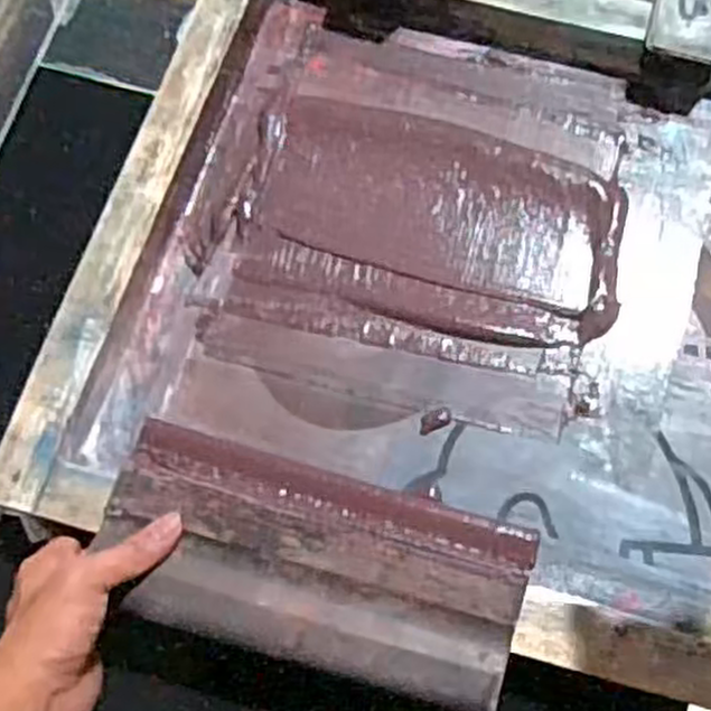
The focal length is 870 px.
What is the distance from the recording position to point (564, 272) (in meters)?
0.59

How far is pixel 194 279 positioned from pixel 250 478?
0.565ft

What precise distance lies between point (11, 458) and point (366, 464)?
8.50 inches

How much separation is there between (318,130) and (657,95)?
252 mm

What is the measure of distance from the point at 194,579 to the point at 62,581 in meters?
0.07

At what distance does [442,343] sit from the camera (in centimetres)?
59.1

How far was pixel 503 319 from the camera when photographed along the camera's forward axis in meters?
0.59

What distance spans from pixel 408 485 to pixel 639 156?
295mm

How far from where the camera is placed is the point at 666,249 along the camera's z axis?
23.44 inches

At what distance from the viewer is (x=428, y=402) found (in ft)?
1.90

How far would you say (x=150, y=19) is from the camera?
2.347 ft

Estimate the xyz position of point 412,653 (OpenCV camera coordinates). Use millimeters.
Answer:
(33, 168, 481)

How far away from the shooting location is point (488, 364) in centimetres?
58.3

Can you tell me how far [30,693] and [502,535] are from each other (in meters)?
0.26

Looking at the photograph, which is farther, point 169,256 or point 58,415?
point 169,256

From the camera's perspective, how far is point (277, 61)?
0.68m

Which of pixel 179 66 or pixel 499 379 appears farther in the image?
pixel 179 66

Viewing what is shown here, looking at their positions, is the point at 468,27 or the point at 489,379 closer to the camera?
the point at 489,379

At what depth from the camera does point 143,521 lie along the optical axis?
526 millimetres

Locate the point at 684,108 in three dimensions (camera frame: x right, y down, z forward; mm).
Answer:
(243, -183, 622)

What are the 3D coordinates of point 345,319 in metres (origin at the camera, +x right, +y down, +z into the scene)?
(-0.005, -0.024, 0.607)
